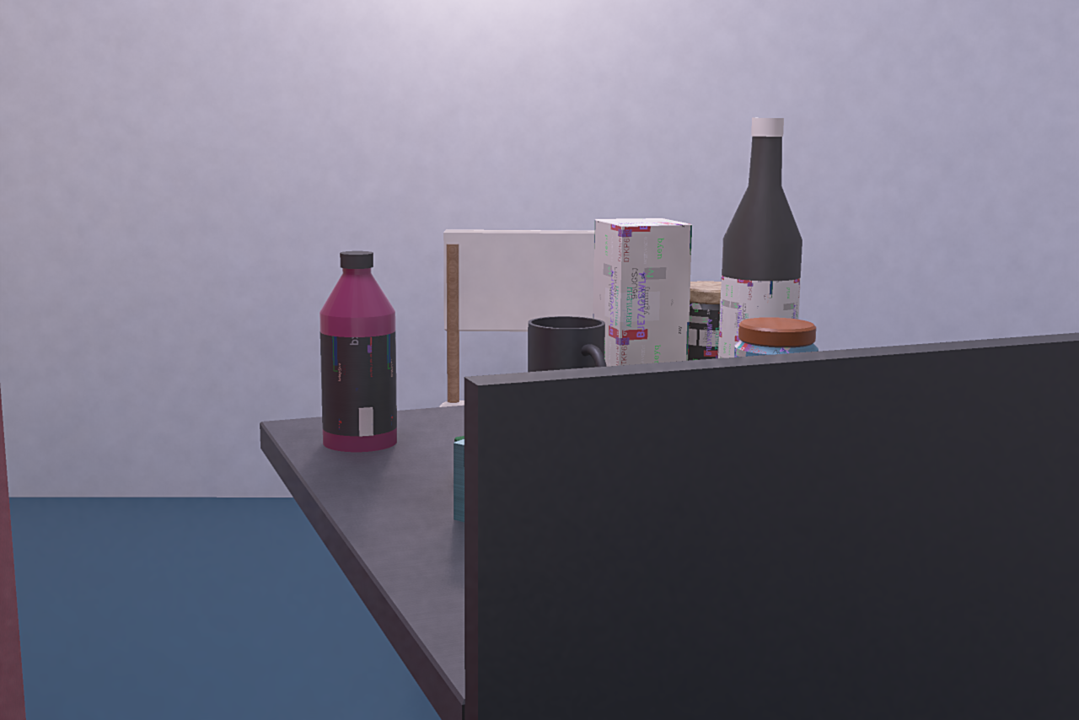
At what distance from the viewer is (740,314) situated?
3.879 ft

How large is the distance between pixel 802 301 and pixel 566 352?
251.2 cm

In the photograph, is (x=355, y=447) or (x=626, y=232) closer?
(x=355, y=447)

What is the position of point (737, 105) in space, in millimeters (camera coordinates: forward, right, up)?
(3432, 548, 704)

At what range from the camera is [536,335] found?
45.50 inches

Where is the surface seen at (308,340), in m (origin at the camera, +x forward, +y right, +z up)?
(3.529, -0.657, 0.056)

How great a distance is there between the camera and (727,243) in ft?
3.891

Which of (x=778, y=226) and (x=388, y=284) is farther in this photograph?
(x=388, y=284)

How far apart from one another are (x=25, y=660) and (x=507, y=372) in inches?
59.89

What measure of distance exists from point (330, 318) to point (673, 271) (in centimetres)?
34.3

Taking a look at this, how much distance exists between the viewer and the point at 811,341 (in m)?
0.991

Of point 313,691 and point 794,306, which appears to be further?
point 313,691

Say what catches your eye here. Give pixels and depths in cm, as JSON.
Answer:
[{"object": "bottle", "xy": [358, 361], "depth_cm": 110.7}]

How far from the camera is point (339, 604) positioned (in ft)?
9.290

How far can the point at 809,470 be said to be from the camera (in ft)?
2.093

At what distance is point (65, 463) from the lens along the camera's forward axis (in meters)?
3.580

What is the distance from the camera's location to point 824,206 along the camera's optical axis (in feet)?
11.460

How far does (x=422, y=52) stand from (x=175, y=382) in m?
1.167
